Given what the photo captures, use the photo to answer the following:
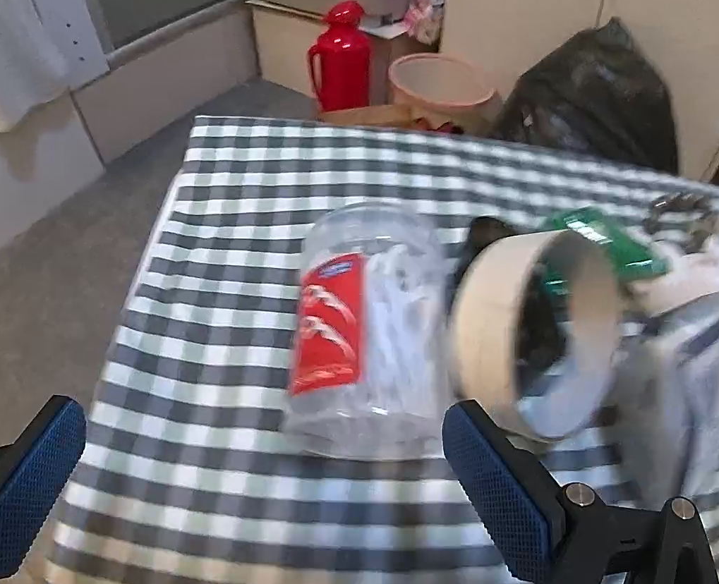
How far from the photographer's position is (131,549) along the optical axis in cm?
13.1

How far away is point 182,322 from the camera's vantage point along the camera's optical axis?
188mm

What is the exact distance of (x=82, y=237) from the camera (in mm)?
872

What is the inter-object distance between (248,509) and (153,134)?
1192 millimetres

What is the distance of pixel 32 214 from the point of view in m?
0.862

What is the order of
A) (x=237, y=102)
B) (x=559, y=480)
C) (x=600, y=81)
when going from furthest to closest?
1. (x=237, y=102)
2. (x=600, y=81)
3. (x=559, y=480)

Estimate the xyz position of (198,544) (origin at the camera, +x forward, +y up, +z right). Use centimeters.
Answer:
(13.9, -9.8, -5.6)

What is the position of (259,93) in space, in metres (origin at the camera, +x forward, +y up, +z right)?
(1.195, 0.602, -0.282)

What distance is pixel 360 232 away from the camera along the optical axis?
16.6 centimetres

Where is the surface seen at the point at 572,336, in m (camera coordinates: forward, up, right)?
(0.177, -0.020, 0.096)

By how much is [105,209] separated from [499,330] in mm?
1048

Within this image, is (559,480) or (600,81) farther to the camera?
(600,81)

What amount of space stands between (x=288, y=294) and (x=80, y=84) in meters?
0.987

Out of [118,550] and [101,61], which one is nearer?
[118,550]

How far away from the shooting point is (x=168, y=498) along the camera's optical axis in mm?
147

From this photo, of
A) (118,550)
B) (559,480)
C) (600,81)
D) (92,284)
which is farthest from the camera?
(92,284)

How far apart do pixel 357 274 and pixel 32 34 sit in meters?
0.935

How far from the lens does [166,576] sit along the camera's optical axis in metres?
0.129

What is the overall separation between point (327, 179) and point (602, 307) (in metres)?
0.163

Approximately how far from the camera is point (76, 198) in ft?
3.083

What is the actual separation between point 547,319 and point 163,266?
0.185 meters

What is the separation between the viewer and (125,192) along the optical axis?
0.953m

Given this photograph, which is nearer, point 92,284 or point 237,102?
point 92,284
